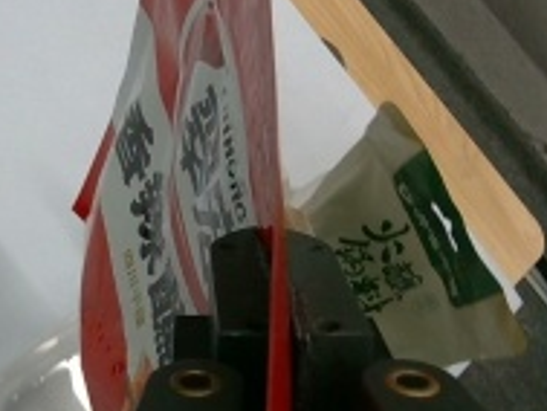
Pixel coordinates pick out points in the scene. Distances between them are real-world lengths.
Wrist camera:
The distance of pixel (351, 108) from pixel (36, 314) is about 29.0cm.
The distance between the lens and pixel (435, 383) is 7.2cm.
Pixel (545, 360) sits 133.8cm from the camera.
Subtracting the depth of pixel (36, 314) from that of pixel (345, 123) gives 15.1cm.
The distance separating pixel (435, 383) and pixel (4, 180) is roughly 35.2cm.
